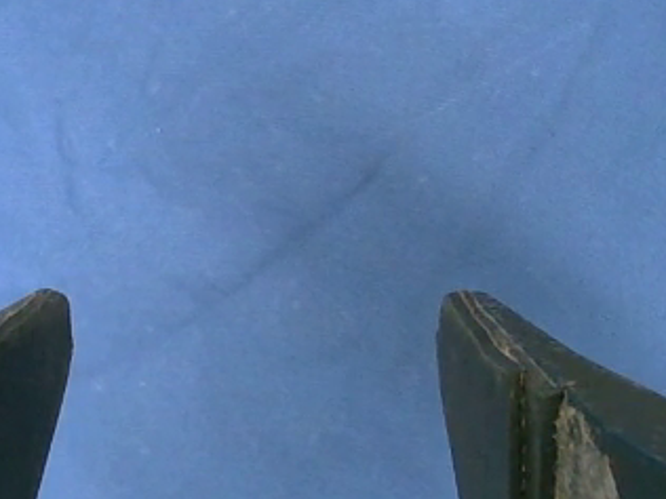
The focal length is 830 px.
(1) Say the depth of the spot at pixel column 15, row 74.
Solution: About 24.9 cm
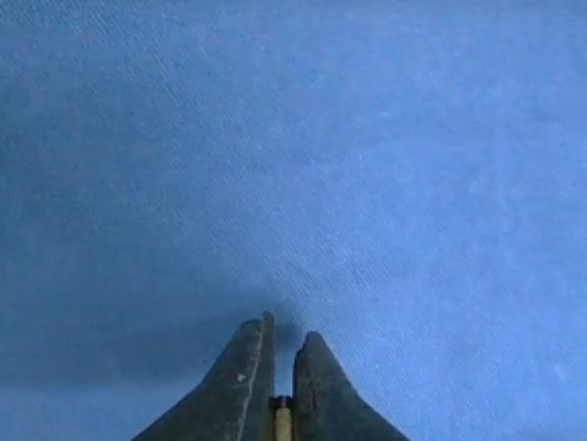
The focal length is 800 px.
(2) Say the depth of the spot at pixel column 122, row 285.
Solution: About 15.3 cm
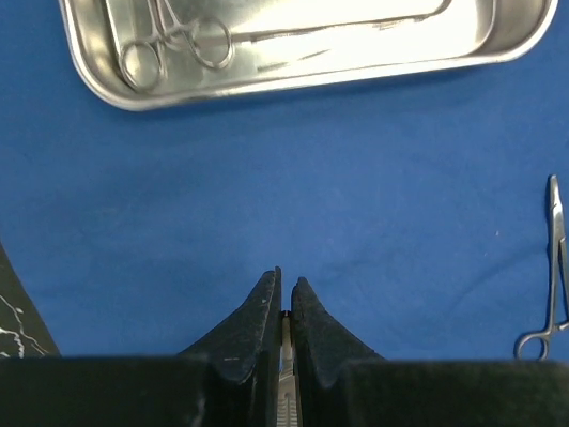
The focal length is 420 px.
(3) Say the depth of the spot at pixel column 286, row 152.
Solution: About 25.6 cm
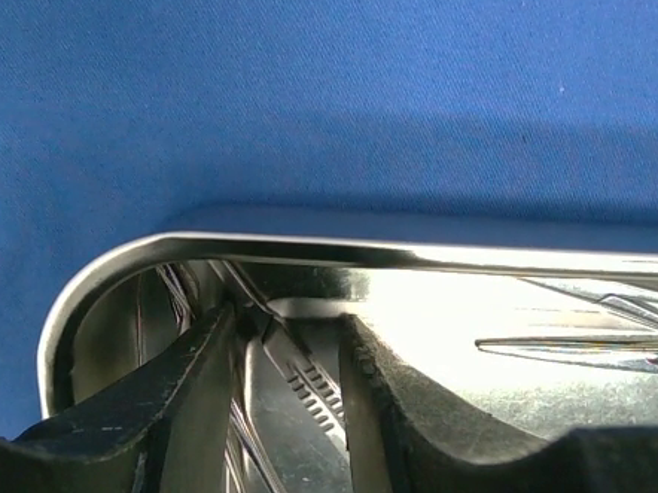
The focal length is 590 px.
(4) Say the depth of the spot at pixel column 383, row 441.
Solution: About 7.5 cm
